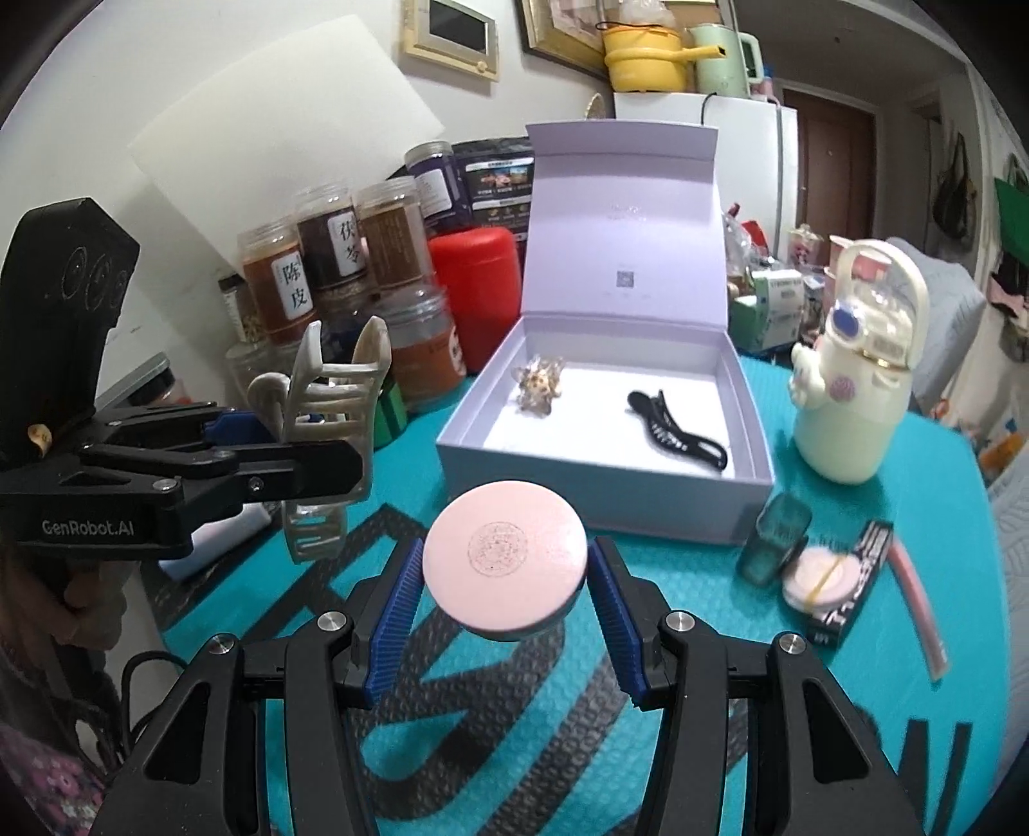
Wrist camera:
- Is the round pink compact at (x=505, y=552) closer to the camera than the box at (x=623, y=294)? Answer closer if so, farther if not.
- closer
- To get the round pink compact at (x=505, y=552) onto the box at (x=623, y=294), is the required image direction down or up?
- up
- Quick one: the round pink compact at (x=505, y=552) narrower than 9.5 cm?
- yep
